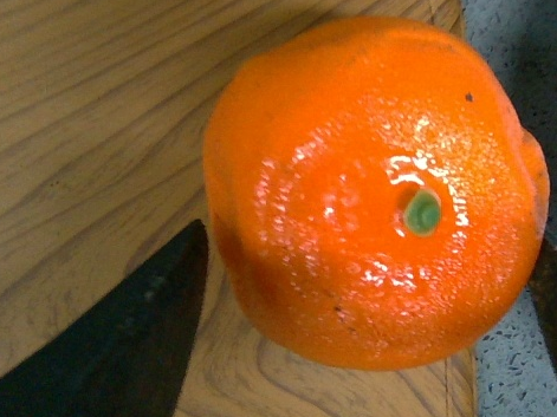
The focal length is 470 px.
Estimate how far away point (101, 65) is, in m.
0.12
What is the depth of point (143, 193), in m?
0.13
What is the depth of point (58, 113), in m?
0.12
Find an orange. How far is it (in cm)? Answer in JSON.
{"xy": [371, 188], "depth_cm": 7.9}
